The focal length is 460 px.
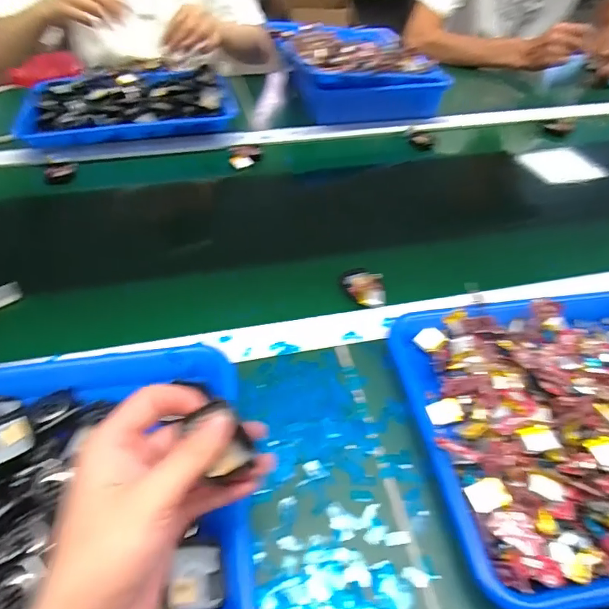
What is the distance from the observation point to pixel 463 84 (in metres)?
1.019

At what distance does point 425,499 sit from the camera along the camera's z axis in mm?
347

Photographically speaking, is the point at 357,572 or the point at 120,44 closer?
the point at 357,572

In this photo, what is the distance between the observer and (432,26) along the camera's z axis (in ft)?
3.241

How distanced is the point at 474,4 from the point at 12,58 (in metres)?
0.970

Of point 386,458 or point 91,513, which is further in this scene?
point 386,458

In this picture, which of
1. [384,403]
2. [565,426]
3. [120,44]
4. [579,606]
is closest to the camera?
[579,606]

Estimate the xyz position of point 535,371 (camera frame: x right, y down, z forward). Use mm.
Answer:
(189, 55, 377)

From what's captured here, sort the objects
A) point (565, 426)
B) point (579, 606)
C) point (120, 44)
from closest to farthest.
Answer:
point (579, 606)
point (565, 426)
point (120, 44)

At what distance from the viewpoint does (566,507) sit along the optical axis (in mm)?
312

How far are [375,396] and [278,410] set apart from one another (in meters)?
0.088

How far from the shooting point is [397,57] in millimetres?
756

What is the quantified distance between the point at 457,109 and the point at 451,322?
80.1 centimetres

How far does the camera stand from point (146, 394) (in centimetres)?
27.2

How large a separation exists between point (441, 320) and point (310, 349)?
12.7 centimetres

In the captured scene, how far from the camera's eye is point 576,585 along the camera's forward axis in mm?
284

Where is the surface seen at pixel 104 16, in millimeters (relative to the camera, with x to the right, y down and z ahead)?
(-330, -476, 758)

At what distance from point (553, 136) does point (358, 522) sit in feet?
2.500

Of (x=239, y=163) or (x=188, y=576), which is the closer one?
(x=188, y=576)

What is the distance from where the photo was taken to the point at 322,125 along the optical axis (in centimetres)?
73.6

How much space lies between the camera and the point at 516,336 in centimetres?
42.8

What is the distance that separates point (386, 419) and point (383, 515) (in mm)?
79

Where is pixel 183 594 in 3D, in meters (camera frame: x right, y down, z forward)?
(-0.076, 0.181, 0.286)
